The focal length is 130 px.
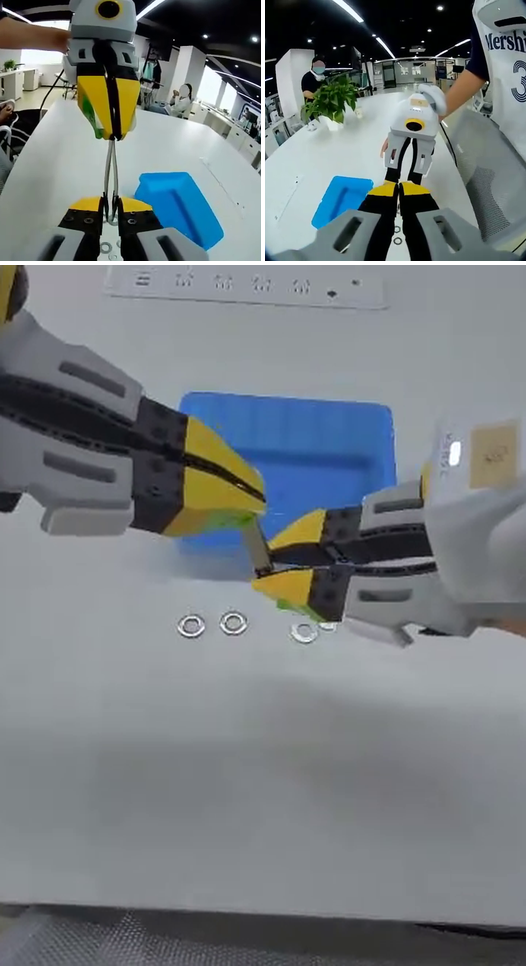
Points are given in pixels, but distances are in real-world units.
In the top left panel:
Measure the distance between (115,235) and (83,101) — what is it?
188 millimetres

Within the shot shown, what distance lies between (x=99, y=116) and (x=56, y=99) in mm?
652

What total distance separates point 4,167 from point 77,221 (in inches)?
9.42

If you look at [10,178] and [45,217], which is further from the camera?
[10,178]

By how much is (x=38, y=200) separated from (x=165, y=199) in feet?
0.790

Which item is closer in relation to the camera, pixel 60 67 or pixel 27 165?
pixel 27 165

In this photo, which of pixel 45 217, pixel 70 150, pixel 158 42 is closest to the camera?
pixel 45 217

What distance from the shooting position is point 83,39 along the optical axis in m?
0.120

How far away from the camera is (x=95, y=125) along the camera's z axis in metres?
0.079

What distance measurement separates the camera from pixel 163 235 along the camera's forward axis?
2.00 inches

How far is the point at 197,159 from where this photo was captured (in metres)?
0.435

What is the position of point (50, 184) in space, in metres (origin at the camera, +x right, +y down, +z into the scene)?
(-0.143, 0.097, 0.190)

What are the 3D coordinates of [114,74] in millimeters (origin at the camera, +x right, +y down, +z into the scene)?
(-12, -47, 102)

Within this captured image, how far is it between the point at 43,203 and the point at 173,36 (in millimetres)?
4547

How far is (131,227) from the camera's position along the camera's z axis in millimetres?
63

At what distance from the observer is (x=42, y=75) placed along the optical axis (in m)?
3.281

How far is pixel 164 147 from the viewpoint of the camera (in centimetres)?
44.2

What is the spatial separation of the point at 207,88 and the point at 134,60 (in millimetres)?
5576

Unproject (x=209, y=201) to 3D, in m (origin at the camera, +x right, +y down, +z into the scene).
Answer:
(0.213, 0.174, 0.259)

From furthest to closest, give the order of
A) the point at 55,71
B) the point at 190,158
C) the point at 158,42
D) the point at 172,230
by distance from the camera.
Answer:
the point at 55,71 > the point at 158,42 > the point at 190,158 > the point at 172,230

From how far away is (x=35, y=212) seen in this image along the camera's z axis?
131 mm

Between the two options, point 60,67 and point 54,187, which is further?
point 60,67

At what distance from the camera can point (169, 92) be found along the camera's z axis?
433.7 centimetres
